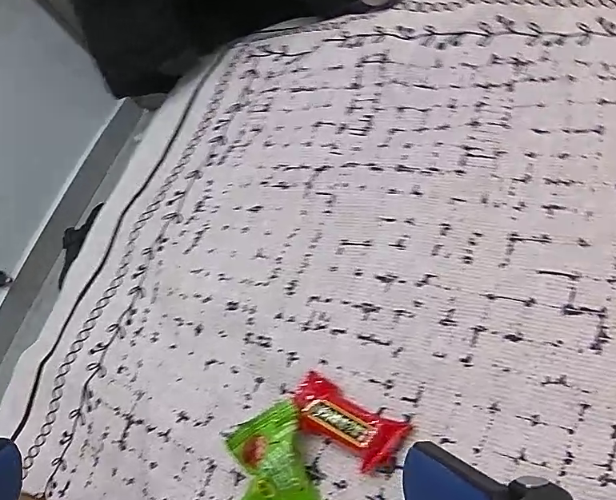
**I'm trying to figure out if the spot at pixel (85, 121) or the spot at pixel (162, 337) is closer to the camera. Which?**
spot at pixel (162, 337)

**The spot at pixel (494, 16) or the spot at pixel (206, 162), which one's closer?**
spot at pixel (494, 16)

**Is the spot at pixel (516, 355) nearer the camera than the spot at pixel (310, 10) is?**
yes

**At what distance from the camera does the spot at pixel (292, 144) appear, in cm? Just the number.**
45.5

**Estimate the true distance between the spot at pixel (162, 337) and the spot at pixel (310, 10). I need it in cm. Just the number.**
31.9

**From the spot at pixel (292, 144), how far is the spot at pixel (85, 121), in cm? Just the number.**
124.3

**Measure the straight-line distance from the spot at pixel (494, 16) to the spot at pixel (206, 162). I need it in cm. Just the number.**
26.5

